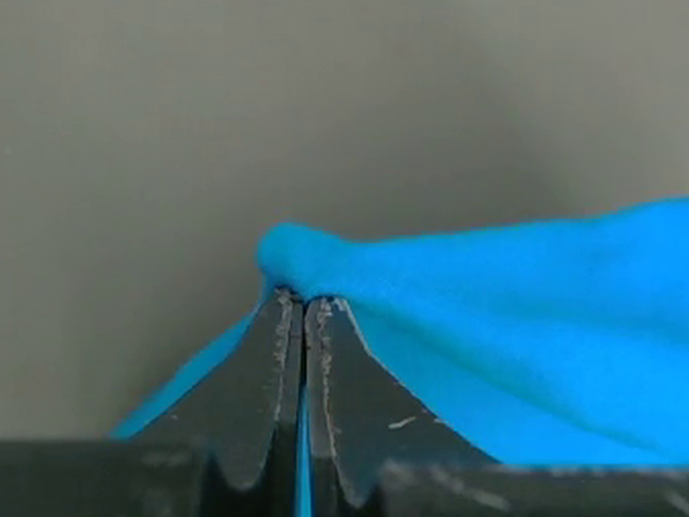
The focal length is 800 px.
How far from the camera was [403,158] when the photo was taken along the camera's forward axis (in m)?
0.469

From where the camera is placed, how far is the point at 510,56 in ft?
1.652

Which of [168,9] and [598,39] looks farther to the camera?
[598,39]

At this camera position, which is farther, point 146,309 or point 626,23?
point 626,23

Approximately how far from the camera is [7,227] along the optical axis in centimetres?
39.6

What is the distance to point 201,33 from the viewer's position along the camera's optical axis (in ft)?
1.453

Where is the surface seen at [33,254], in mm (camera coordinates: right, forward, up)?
(-158, 398, 2)

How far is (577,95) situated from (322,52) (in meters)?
0.171

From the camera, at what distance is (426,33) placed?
48.7 cm

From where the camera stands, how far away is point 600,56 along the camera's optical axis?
1.723 ft

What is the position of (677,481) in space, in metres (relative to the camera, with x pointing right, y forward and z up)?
(0.014, 0.035, -0.009)

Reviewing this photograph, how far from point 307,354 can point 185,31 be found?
36.8 centimetres

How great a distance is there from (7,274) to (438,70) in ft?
0.900

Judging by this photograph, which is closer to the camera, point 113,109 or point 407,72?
point 113,109

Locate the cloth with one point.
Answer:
[659, 327]

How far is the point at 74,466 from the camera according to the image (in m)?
0.034

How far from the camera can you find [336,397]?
0.305 ft

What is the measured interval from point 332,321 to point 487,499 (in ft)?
0.291
